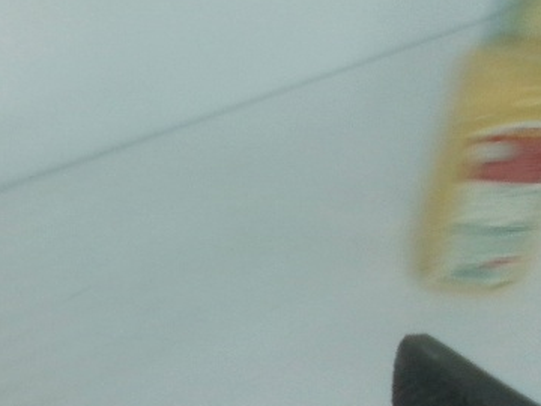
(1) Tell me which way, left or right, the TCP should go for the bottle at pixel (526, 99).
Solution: right
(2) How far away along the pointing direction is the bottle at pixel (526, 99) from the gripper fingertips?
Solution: 19.4 centimetres
